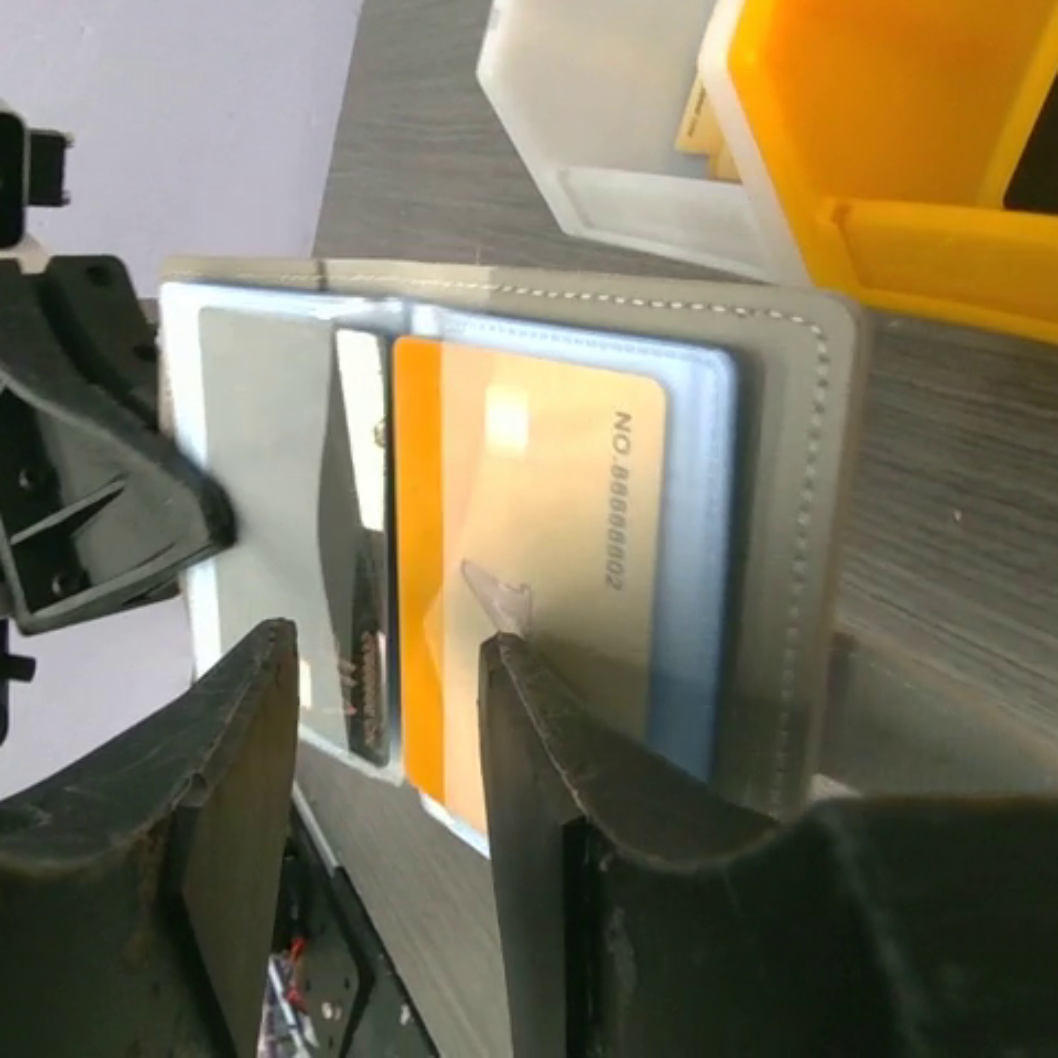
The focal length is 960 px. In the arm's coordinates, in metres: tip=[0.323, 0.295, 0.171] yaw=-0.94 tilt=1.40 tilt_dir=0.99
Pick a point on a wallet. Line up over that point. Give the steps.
Wallet: at (794, 331)
Spot straight below the gripper: (994, 696)
Offset right in the image ~ 0.065 m (as if seen from straight overhead; perspective puts the point's pixel left of the landing spot)
Offset up in the image ~ 0.028 m
Image right, in the arm's axes = (cos(yaw), sin(yaw)) = (cos(-0.94), sin(-0.94)) = (0.590, -0.808)
Image up, in the arm's axes = (-sin(yaw), cos(yaw)) = (0.808, 0.590)
Move = offset right * image right + offset up * image up = 0.065 * (0.590, -0.808) + 0.028 * (0.808, 0.590) = (0.061, -0.036) m
New position = tip + move = (0.323, 0.295) + (0.061, -0.036) = (0.384, 0.259) m
Length of the move = sqrt(0.061**2 + (-0.036)**2) = 0.071 m
Lined up already (within 0.02 m)? 0.071 >= 0.02, so no
